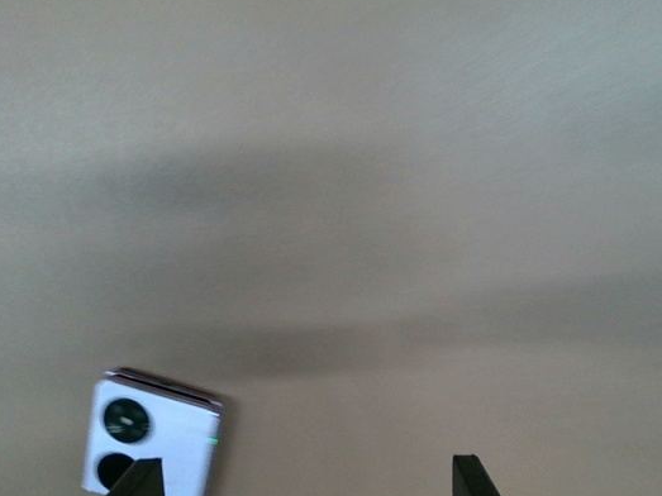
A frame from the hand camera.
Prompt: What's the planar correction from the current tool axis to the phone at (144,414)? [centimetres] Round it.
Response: Move the gripper 11 centimetres to the left and 3 centimetres down.

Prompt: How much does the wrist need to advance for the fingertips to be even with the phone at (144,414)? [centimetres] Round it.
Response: I'd say 13 centimetres.

